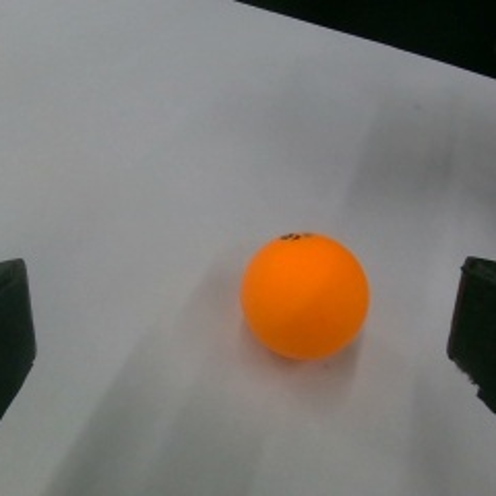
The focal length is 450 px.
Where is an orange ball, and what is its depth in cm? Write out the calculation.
Pixel: (304, 282)
Opposite edges: (240, 296), (368, 296)
Size in the image = 368 - 240 = 128 px
Actual size ≈ 3.9 cm
Depth = focal length · actual size / size in the image = 450 · 3.9 / 128 = 13.7 cm
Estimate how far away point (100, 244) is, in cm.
18.0
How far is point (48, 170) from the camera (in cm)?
20.6
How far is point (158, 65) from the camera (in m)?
0.29
